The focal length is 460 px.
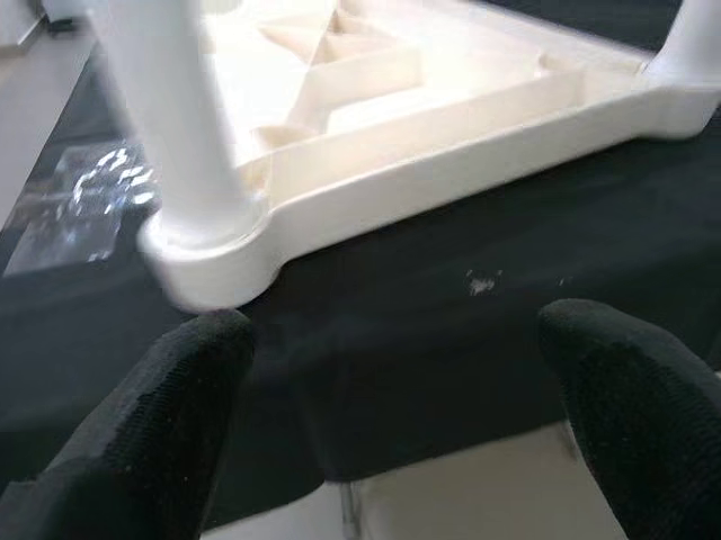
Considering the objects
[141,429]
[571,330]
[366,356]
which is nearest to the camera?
[141,429]

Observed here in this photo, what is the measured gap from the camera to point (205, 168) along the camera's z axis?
0.632ft

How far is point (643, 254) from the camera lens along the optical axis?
225mm

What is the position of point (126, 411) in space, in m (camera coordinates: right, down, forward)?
(-0.034, 0.020, 0.064)

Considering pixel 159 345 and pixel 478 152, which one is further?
pixel 478 152

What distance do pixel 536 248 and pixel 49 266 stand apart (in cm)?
26.8

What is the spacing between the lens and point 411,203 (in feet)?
0.785

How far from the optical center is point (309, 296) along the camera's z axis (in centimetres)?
22.2

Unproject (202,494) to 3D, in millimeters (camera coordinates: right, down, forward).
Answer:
(-27, 36, 72)

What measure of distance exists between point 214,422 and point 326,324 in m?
0.134

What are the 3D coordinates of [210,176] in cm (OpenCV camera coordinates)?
(-6.8, -4.0, 19.5)

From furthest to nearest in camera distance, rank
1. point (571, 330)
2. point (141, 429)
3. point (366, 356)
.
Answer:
point (366, 356) > point (571, 330) > point (141, 429)

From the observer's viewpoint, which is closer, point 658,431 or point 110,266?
point 658,431

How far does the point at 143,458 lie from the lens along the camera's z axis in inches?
2.37

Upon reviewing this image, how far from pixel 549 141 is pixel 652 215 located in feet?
0.221

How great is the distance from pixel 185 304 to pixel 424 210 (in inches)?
5.18

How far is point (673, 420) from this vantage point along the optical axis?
65 mm

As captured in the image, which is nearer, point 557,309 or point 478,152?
point 557,309

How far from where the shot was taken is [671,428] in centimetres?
6.5

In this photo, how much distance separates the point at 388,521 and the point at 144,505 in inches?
32.90

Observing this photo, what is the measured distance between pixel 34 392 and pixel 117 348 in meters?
0.036

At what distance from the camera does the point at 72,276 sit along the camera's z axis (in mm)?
248

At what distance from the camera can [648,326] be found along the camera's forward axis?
8.0 centimetres
